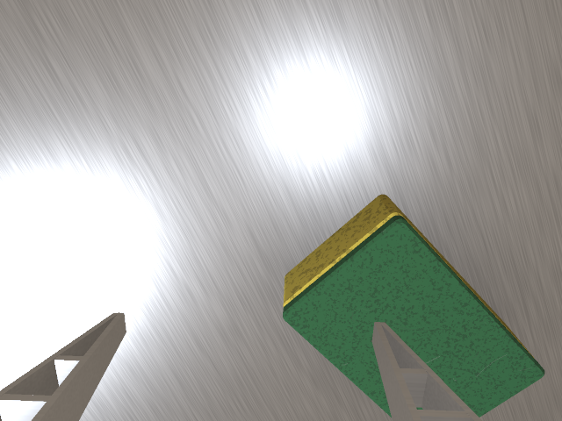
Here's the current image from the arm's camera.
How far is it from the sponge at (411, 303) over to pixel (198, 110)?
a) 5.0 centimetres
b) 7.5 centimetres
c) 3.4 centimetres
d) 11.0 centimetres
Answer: d) 11.0 centimetres
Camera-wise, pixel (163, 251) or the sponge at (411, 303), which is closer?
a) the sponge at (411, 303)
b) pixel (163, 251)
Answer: a) the sponge at (411, 303)
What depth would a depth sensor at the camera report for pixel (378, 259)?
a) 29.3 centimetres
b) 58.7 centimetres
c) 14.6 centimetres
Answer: c) 14.6 centimetres
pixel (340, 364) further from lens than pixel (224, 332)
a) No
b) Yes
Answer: a) No
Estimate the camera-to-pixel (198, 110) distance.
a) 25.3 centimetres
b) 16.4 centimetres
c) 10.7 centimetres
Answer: b) 16.4 centimetres
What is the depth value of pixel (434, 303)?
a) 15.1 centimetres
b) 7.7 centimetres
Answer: a) 15.1 centimetres
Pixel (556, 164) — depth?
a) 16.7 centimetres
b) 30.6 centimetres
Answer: a) 16.7 centimetres
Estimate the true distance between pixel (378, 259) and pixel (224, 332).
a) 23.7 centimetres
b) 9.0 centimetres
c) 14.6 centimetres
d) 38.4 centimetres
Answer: b) 9.0 centimetres
